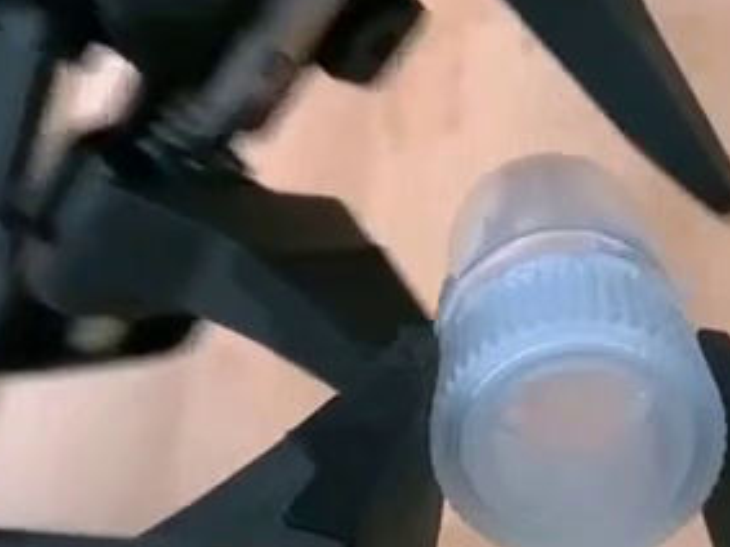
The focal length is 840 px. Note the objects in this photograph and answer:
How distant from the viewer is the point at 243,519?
0.212 feet

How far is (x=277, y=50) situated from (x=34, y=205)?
0.051m

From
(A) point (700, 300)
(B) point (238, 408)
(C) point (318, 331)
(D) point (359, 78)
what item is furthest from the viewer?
(B) point (238, 408)

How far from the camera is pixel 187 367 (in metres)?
0.439

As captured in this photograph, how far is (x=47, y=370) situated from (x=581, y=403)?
0.421 ft

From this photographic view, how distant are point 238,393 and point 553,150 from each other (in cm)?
18.9

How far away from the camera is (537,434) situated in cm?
8.4

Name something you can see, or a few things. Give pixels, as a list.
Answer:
- clear bottle (573,383)

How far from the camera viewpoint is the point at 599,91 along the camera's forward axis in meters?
0.108

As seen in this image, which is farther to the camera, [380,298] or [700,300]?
[700,300]

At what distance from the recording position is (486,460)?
85mm

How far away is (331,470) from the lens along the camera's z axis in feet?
0.235

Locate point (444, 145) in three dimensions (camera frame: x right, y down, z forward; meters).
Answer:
(0.040, -0.062, 0.404)

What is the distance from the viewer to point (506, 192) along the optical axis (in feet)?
0.405

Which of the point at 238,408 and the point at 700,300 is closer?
the point at 700,300

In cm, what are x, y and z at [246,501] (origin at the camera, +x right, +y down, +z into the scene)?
(-0.9, 1.8, 6.7)

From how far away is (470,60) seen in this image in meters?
0.414

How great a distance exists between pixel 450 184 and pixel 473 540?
160 millimetres
